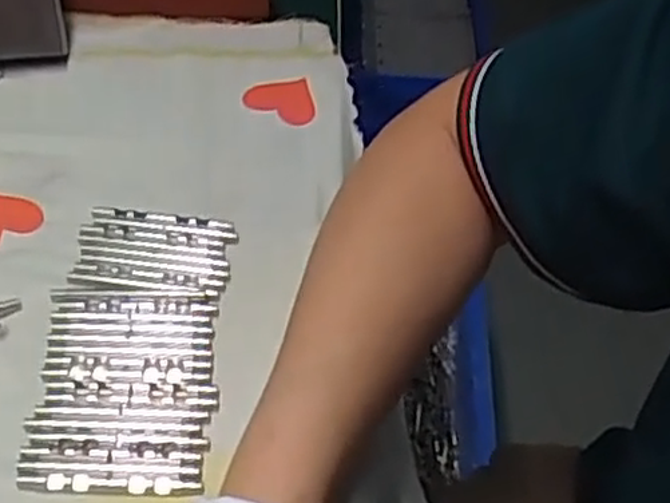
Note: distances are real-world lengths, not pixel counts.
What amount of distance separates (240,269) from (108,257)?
0.060 m

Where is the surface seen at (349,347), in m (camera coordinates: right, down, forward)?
(0.005, 0.033, 0.307)

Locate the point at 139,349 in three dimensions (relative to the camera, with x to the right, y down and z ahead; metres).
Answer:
(-0.081, 0.041, 0.362)

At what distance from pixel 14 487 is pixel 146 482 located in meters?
0.049

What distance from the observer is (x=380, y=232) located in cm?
33.2

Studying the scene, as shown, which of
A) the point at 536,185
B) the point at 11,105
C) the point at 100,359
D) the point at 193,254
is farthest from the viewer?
the point at 11,105

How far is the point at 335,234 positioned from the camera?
0.349 m

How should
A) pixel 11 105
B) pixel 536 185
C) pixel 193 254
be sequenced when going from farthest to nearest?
pixel 11 105, pixel 193 254, pixel 536 185

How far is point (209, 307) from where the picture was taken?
38.1cm

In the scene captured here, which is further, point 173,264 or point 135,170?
point 135,170

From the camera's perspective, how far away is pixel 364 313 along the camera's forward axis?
1.028 ft

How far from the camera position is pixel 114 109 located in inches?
18.65

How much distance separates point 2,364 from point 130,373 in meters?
0.055

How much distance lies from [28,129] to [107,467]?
0.214 meters

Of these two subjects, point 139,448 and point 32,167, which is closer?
point 139,448

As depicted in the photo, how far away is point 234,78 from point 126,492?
25.3 cm

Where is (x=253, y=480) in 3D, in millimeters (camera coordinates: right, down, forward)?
(-26, 73, 283)

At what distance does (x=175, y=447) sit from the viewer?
1.095 ft

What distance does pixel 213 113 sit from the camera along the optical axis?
47.4 cm

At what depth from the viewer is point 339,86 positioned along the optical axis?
19.41 inches

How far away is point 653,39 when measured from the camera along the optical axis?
27.9cm

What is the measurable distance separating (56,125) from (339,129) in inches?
5.98

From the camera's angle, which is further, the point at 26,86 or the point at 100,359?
the point at 26,86
